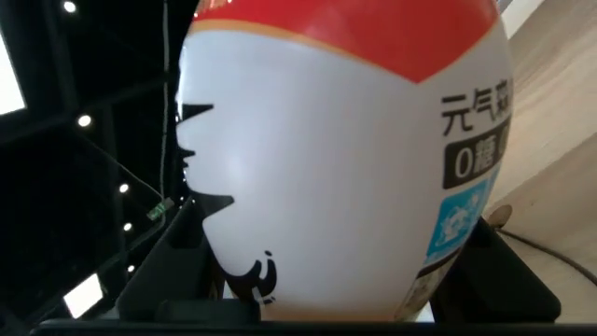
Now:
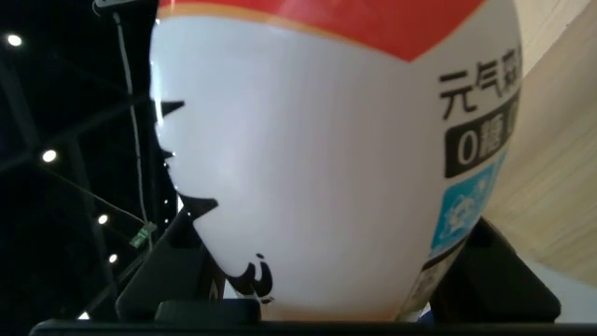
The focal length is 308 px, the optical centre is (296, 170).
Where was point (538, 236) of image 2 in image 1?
out of view
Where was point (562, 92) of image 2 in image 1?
out of view
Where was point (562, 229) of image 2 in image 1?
out of view
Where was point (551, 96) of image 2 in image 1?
out of view
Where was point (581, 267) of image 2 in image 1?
out of view
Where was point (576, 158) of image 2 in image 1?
out of view
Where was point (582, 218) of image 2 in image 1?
out of view
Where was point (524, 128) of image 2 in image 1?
out of view
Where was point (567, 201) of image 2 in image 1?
out of view
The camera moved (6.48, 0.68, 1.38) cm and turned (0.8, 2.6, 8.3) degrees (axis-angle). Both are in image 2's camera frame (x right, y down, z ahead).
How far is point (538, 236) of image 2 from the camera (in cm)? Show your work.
Same point in image 1: out of view, so can't triangulate
Depth by eye ≈ 22.3 cm
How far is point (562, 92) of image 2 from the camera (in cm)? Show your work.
Same point in image 1: out of view, so can't triangulate
Depth by eye ≈ 27.1 cm
